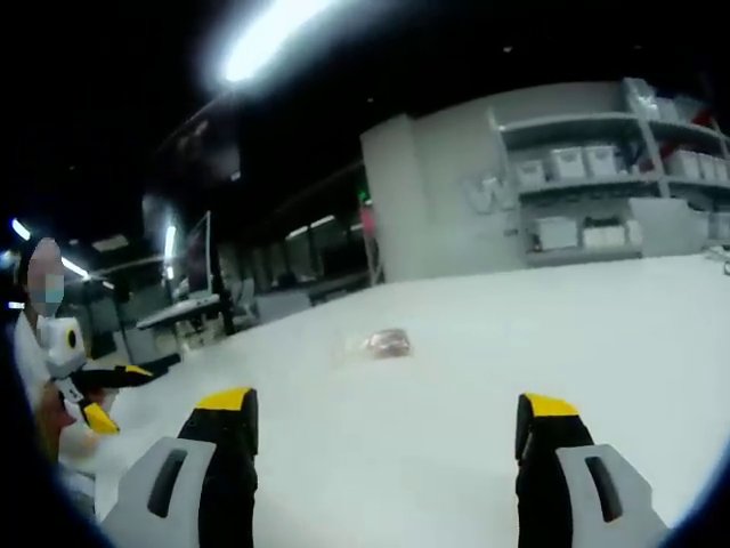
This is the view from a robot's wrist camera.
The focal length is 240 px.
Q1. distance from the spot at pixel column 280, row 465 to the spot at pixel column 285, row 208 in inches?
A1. 179.2 inches

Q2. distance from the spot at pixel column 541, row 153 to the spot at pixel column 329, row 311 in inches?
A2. 83.4 inches

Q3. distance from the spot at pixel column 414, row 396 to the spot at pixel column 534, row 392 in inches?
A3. 4.9 inches

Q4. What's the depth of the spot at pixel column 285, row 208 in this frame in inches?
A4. 161.8 inches

